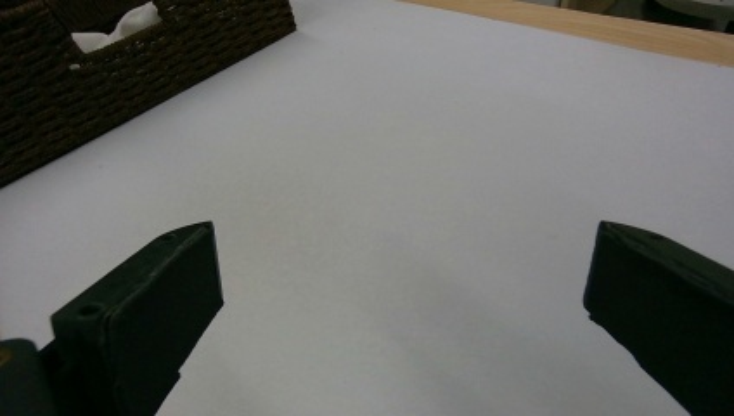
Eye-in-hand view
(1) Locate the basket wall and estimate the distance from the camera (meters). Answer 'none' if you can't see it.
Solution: (130,59), 0.374 metres
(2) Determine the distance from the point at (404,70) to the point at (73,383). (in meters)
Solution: 0.360
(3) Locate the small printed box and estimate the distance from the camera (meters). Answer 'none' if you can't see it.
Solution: none
